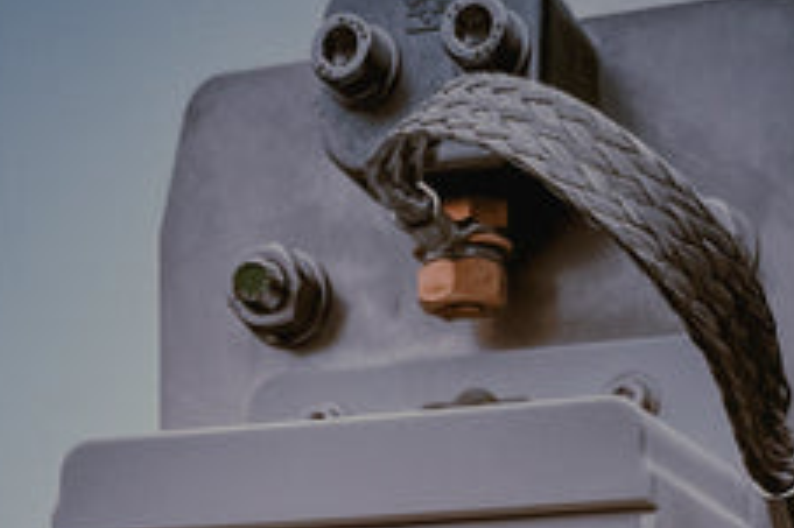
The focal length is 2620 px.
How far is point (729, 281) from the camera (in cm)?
32.1
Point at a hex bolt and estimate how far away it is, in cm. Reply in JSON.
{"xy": [470, 264], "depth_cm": 36.6}
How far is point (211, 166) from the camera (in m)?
0.41
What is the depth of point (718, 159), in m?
0.38
